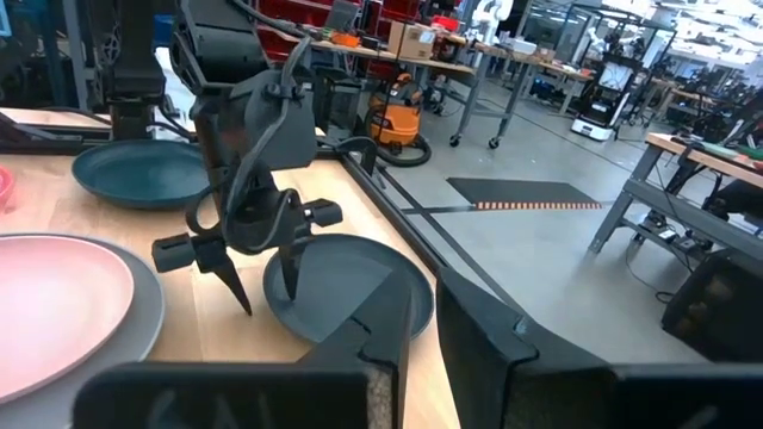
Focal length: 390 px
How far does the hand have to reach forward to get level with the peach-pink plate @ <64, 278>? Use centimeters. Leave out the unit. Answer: 22.8
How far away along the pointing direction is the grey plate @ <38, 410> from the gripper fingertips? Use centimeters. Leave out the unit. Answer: 10.5
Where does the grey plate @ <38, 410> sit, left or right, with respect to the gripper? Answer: left
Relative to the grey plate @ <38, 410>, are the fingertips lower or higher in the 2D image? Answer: higher
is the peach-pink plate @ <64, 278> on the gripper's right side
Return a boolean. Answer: false
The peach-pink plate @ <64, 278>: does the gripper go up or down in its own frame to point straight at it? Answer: down
